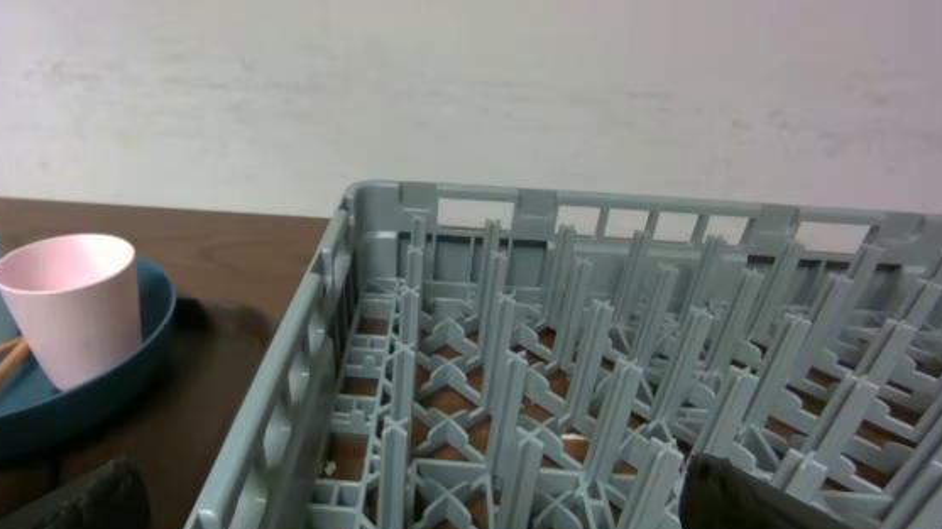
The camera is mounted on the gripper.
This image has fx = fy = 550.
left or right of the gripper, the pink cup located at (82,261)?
left
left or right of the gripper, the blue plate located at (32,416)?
left
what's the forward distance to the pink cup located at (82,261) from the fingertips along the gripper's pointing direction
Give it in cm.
24.9 centimeters
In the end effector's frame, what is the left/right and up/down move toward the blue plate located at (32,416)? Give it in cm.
left 19.0 centimeters, down 9.8 centimeters
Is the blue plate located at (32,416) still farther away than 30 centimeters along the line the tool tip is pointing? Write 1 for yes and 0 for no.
0
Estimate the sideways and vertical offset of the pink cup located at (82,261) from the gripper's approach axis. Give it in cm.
left 20.3 centimeters, down 4.8 centimeters
